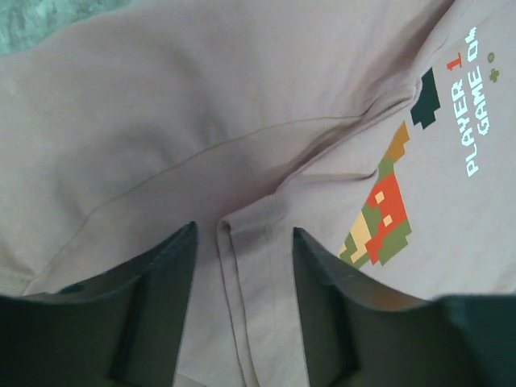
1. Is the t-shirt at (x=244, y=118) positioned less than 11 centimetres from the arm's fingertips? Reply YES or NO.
YES
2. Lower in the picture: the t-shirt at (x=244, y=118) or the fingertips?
the fingertips
